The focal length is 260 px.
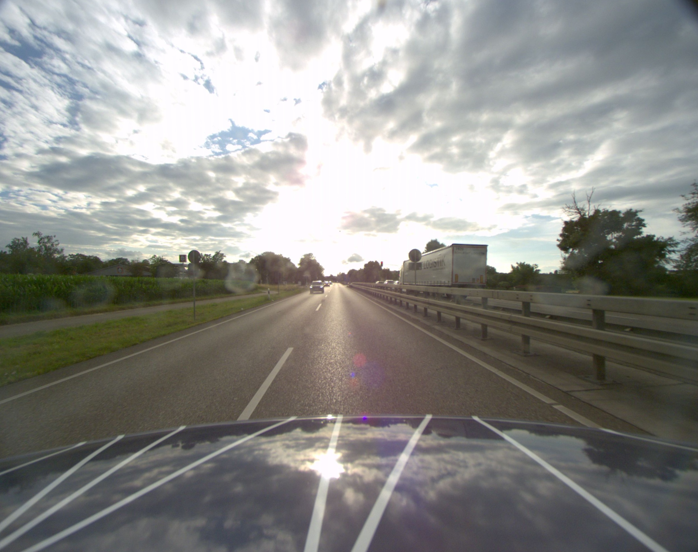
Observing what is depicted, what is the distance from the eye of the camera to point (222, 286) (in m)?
31.9

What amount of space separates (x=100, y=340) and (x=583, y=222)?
27393 millimetres

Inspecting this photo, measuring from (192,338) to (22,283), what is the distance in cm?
1174

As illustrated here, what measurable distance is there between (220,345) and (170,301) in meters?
17.4

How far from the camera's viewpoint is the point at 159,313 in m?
14.6

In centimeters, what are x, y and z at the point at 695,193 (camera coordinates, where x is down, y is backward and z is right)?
(-410, -1394, 1736)

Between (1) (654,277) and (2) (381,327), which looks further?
(1) (654,277)

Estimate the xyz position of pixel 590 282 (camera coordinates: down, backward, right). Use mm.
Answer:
(492, -19468, 17259)

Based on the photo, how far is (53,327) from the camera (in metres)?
10.5

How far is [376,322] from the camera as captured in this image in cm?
995

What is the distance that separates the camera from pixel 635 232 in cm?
1761

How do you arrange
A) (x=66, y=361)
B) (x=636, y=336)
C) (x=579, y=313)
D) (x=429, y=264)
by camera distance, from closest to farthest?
(x=579, y=313) < (x=66, y=361) < (x=636, y=336) < (x=429, y=264)

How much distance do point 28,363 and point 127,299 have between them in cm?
1357

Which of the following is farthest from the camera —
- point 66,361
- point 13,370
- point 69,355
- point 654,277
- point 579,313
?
point 654,277

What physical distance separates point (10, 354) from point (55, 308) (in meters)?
9.54

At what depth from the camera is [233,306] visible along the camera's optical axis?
61.8ft

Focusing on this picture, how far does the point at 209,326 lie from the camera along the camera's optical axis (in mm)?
10360

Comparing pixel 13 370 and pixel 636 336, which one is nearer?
pixel 13 370

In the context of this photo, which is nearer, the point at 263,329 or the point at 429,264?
the point at 263,329

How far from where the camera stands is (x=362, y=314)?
12307mm

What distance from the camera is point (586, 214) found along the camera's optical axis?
19229 millimetres

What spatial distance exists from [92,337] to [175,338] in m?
3.53

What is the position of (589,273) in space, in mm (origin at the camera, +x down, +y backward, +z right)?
(-123, -19128, 16927)
